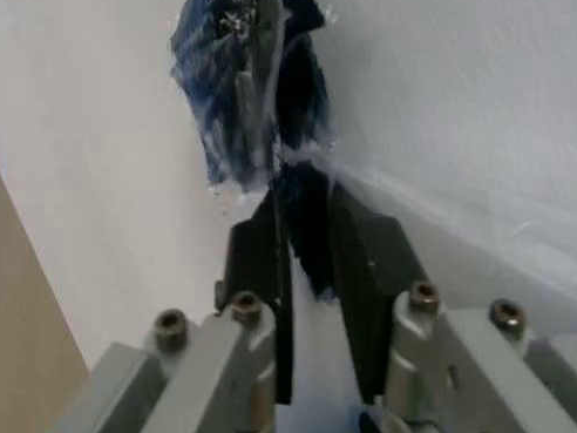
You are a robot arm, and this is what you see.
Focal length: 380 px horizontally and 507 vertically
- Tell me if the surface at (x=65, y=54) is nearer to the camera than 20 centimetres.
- No.
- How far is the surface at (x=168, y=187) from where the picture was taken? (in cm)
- About 24.4 centimetres.
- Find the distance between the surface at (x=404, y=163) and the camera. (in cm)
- About 12.0 centimetres.
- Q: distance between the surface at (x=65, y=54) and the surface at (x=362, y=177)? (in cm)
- About 27.7 centimetres.
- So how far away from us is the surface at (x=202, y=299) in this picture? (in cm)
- About 26.3 centimetres.
